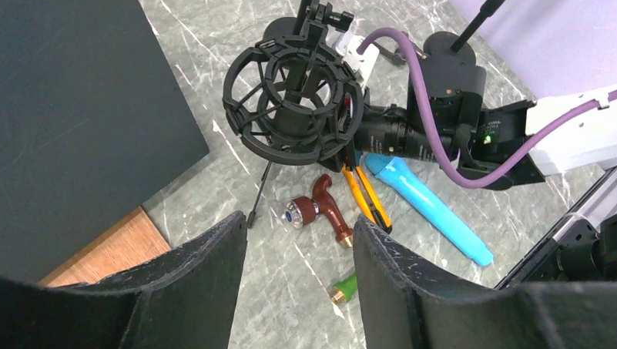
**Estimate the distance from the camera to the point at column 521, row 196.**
562 mm.

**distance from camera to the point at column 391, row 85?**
595 mm.

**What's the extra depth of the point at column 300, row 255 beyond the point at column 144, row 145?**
78 mm.

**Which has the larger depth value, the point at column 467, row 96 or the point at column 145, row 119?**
The point at column 145, row 119.

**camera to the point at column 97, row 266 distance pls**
368 mm.

